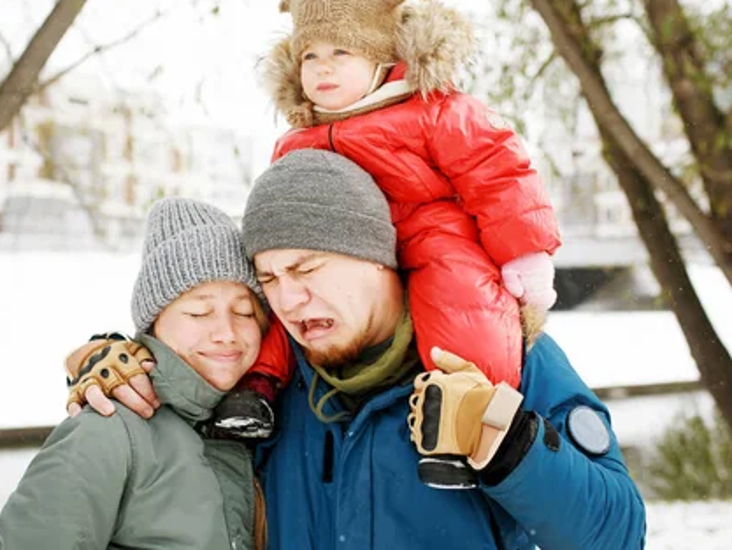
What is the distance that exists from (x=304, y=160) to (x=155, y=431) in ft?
1.69

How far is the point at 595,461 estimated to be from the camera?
4.18 feet

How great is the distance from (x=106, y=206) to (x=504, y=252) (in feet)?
9.71

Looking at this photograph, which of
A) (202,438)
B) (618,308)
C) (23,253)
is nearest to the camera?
(202,438)

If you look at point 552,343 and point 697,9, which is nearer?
point 552,343

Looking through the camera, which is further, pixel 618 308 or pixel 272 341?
pixel 618 308

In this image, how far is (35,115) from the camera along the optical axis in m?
3.73

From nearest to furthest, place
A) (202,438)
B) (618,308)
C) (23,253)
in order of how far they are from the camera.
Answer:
(202,438), (23,253), (618,308)

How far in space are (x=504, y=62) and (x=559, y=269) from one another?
121 centimetres

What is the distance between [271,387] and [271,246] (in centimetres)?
25

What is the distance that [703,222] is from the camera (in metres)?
3.88

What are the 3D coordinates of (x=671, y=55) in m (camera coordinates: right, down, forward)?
(1.45, -1.04, 3.92)

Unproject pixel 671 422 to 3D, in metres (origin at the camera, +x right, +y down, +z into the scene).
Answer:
(1.59, 0.77, 4.29)

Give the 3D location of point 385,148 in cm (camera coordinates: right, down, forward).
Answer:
(3, -22, 143)

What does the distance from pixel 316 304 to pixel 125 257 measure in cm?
294

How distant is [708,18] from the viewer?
13.1ft

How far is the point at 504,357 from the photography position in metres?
1.30

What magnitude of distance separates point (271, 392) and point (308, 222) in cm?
31

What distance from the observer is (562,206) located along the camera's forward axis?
4.50 metres

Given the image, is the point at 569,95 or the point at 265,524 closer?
the point at 265,524

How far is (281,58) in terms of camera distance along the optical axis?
63.5 inches

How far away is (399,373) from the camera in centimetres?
136

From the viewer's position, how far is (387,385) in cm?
134
